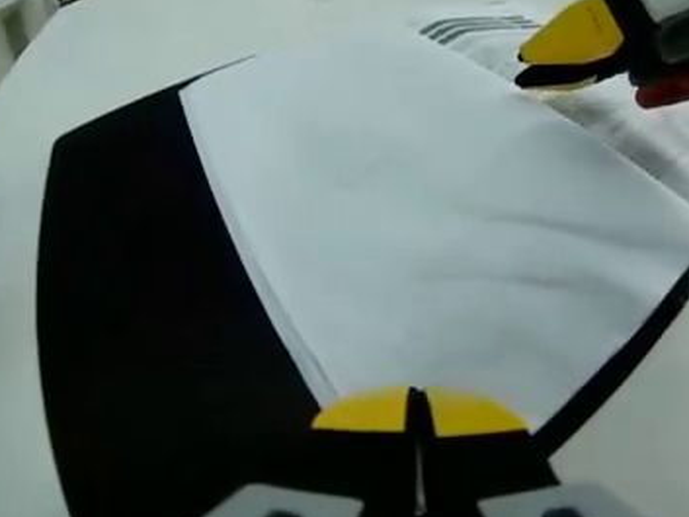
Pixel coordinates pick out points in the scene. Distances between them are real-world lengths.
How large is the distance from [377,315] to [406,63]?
19.1 cm

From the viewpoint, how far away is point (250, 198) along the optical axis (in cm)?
19.0

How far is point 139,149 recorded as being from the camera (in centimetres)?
22.9

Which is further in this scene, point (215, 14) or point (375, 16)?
point (215, 14)

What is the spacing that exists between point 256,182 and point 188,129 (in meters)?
0.080

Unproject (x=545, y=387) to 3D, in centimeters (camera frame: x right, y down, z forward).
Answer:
(6.4, 4.5, 12.0)

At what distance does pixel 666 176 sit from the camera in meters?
0.165

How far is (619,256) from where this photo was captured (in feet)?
0.469

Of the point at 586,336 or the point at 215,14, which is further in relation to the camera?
the point at 215,14

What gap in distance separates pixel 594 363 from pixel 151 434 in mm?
156

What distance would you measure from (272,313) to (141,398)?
62mm

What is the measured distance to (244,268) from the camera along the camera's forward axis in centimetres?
16.7

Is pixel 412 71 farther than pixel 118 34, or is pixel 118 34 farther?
pixel 118 34

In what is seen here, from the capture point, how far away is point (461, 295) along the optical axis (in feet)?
0.477

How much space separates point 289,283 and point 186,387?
57 mm

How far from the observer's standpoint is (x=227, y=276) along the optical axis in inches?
6.49

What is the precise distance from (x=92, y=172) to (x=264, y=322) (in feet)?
0.539

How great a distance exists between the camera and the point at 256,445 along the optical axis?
0.400 feet

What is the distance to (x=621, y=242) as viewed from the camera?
0.147 metres

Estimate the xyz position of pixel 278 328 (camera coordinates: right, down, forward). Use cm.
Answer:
(-2.4, 2.6, 14.7)

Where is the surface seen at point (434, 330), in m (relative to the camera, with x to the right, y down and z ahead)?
(0.030, 0.025, 0.139)

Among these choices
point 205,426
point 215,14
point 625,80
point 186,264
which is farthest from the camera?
point 215,14

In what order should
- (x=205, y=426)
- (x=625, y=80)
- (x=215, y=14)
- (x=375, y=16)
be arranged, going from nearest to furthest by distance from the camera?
(x=205, y=426)
(x=625, y=80)
(x=375, y=16)
(x=215, y=14)
